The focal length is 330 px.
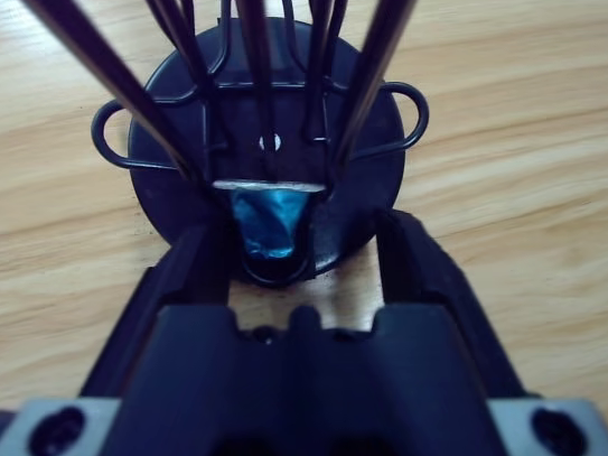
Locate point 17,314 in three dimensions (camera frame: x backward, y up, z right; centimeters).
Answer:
(-12.9, -3.4, -11.3)

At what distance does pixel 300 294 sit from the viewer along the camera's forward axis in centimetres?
13.5

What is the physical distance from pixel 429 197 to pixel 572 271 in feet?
0.227

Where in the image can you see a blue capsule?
(264, 222)

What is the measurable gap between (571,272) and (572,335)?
26 mm

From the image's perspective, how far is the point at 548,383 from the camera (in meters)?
0.134

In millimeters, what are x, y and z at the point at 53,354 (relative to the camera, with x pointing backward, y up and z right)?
(-128, -49, -97)

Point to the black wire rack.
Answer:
(263, 138)

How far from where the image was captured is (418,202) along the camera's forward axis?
142 millimetres

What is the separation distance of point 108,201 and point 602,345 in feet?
0.707

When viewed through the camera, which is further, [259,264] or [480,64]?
[480,64]

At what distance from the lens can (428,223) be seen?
141 millimetres

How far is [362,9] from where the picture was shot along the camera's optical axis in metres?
0.152

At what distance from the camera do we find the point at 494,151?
146 mm

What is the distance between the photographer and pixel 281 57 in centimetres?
13.8

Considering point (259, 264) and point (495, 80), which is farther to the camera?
point (495, 80)

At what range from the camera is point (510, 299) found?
0.138 meters

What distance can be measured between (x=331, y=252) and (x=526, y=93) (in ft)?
0.381
